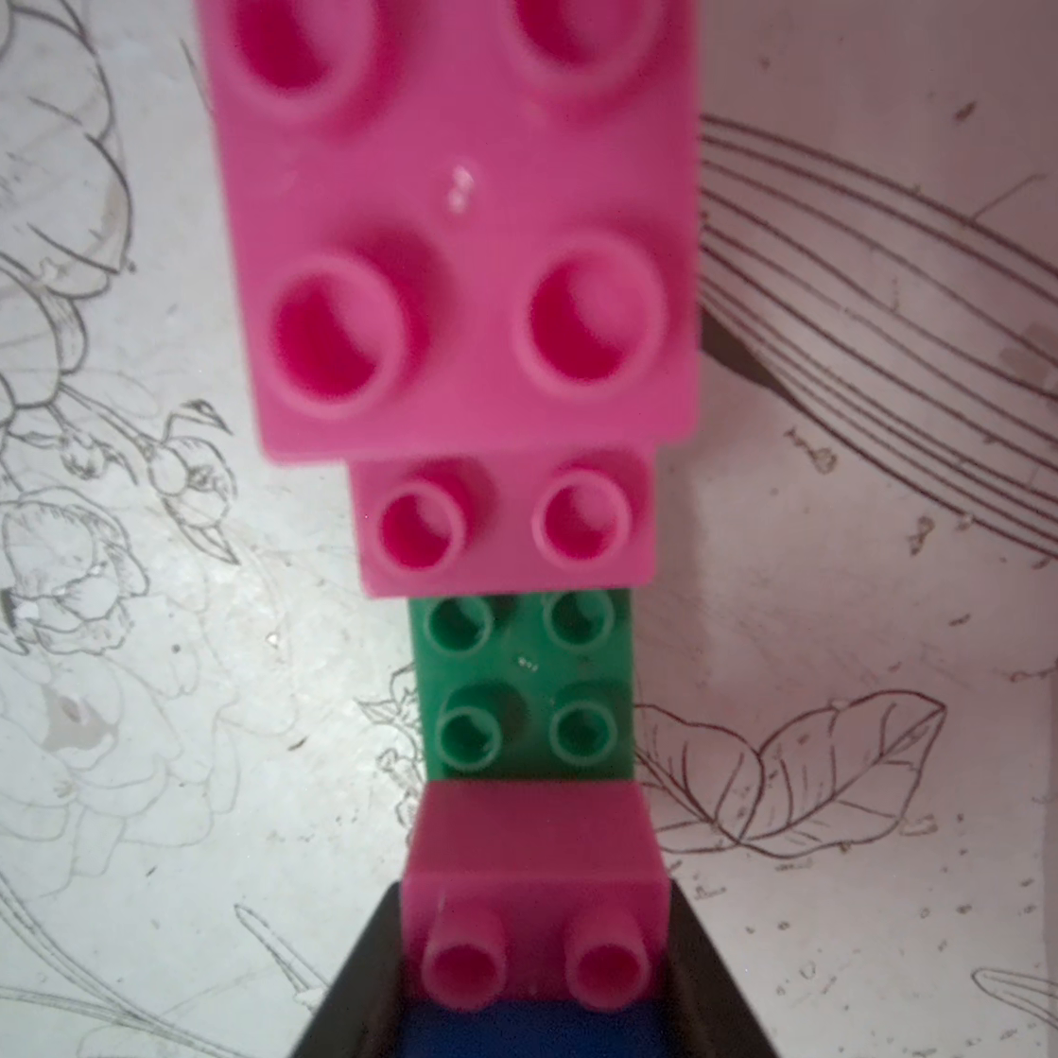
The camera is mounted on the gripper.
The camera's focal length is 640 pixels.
**Question:** Given a 3 inches finger opening, is the pink brick at 537,892 narrow enough?
**Answer:** yep

**Question:** For the green lego brick at 524,664 to reach the pink brick at 537,892, which vertical direction in the image does it need to move?
**Answer:** down

